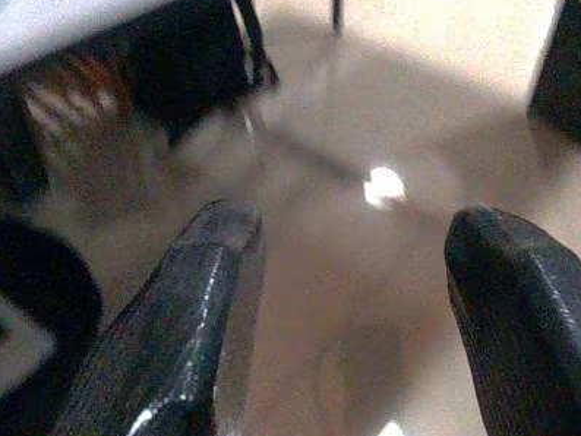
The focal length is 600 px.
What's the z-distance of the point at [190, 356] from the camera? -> Estimated at 6.2 centimeters.
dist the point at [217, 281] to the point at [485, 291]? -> Roughly 3.8 centimeters.
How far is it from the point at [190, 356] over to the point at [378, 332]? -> About 89.7 centimeters.
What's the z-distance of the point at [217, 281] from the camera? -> Roughly 7.1 centimeters from the viewpoint.
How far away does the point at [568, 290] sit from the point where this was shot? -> Looks like 6.9 centimeters.
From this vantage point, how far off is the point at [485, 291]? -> 8.4 centimeters from the camera.
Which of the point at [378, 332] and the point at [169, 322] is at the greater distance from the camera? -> The farther one is the point at [378, 332].
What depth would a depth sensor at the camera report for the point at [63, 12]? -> Maybe 22.4 centimeters.
